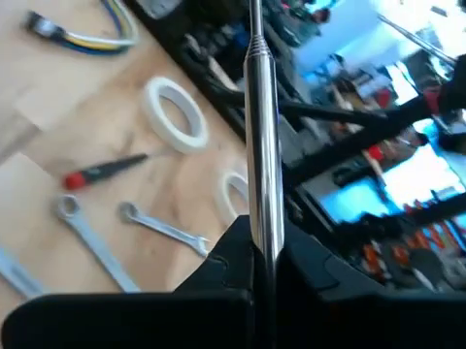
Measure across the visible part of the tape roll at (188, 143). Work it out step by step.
Real size ~ 11.2 cm
Edges: (146, 87), (205, 146)
Apparent size = sqrt((205 - 146)**2 + (146 - 87)**2) = 83 px
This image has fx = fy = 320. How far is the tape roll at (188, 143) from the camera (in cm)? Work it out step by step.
Distance from the camera = focal length * real size / apparent size = 320 * 11.2 / 83 = 43.2 cm
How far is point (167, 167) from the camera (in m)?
0.384
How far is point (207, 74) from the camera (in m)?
0.570
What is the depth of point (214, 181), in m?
0.454
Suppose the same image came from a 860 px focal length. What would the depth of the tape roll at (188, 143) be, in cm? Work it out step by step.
Distance from the camera = focal length * real size / apparent size = 860 * 11.2 / 83 = 116.0 cm
